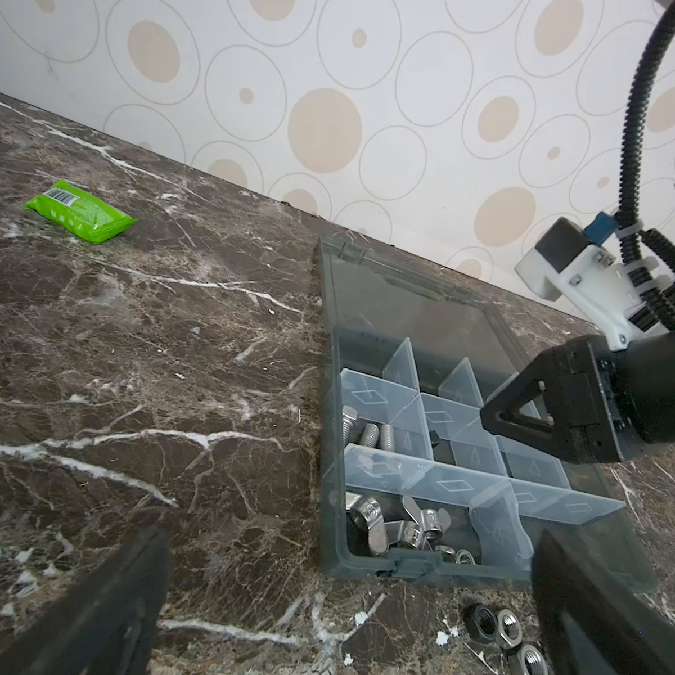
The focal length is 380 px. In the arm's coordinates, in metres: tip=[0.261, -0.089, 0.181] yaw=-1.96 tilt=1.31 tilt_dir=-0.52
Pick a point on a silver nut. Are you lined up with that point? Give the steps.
Silver nut: at (507, 638)
Going straight down, the gripper lands at: (204, 671)
Error right in the picture ~ 0.209 m
Error up in the picture ~ 0.024 m
Picture right, in the arm's axes = (cos(yaw), sin(yaw)) = (cos(-1.96), sin(-1.96)) = (-0.379, -0.925)
Picture up, in the arm's axes = (-sin(yaw), cos(yaw)) = (0.925, -0.379)
Move = error right * picture right + error up * picture up = 0.209 * (-0.379, -0.925) + 0.024 * (0.925, -0.379) = (-0.057, -0.202) m
New position = tip + move = (0.261, -0.089) + (-0.057, -0.202) = (0.204, -0.291) m
Length of the move = sqrt((-0.057)**2 + (-0.202)**2) = 0.210 m
Lined up (within 0.02 m)? 0.210 >= 0.02, so no
